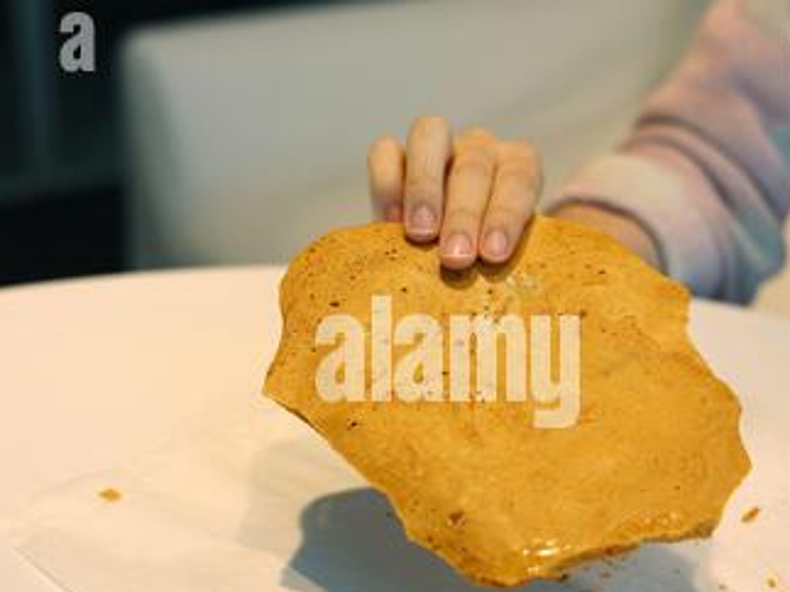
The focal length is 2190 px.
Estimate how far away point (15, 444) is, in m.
0.973
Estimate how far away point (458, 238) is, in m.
0.924
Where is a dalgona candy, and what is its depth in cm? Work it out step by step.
Location: (509, 395)
Endpoints: (284, 316), (739, 478)
Apparent span = √((739 − 284)² + (478 − 316)²) = 483 px
Actual span ≈ 19.0 cm
Depth = focal length × actual span / apparent span = 2190 × 19.0 / 483 = 86.1 cm
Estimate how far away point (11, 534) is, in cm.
90.0
